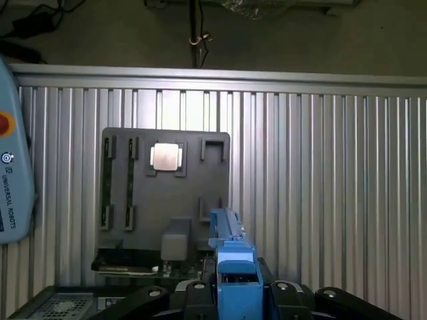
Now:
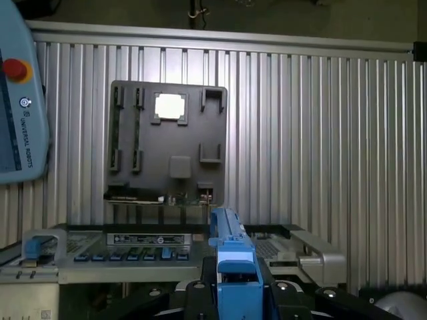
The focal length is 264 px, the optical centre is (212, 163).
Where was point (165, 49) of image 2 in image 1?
[161, 90]
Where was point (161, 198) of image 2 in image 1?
[155, 268]
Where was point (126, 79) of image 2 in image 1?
[119, 125]
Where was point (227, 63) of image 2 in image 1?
[230, 104]
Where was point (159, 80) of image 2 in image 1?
[155, 126]
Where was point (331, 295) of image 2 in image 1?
on the gripper
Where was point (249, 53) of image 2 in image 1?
[254, 93]
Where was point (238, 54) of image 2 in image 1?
[242, 94]
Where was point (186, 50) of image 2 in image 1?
[184, 91]
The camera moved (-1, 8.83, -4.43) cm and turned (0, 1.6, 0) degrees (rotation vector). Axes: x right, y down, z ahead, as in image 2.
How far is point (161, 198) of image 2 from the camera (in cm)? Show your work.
Match in image 1: (155, 268)
Lens distortion: small
Without the rotation = (155, 268) rotated by (0, -1.6, 0) degrees = (147, 269)
Disparity in y = 269 - 198 = 71 px
Pixels from centre = 269 - 163 = 106 px
Depth = (focal length * move down - pixels from centre * move ahead) / disparity = (264 * 8.83 - 106 * (-4.43)) / 71 = (2331.12 - (-469.58)) / 71 = 2800.7 / 71 = 39.4 cm
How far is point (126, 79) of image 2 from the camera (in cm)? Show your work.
Match in image 1: (119, 125)
Lens distortion: small
Without the rotation = (119, 125) rotated by (0, -1.6, 0) degrees = (111, 125)
Disparity in y = 125 - 79 = 46 px
Pixels from centre = 125 - 163 = -38 px
Depth = (focal length * move down - pixels from centre * move ahead) / disparity = (264 * 8.83 - (-38) * (-4.43)) / 46 = (2331.12 - 168.34) / 46 = 2162.78 / 46 = 47.0 cm
